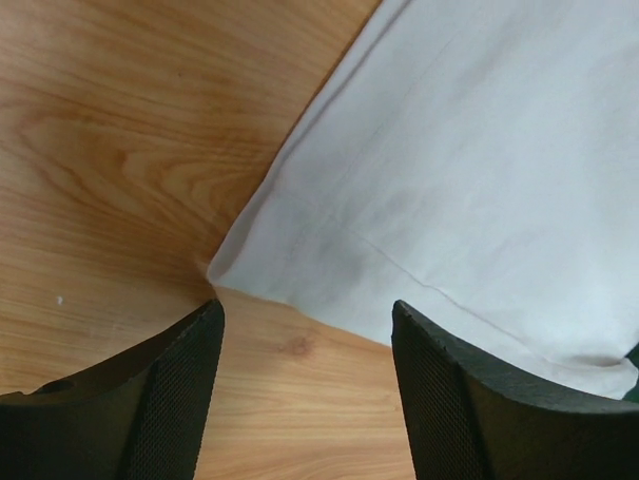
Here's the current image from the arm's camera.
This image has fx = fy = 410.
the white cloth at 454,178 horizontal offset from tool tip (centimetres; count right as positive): +5.9
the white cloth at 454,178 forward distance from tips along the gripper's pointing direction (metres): 0.048
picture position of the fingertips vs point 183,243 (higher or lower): lower
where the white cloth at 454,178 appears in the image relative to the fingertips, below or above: above
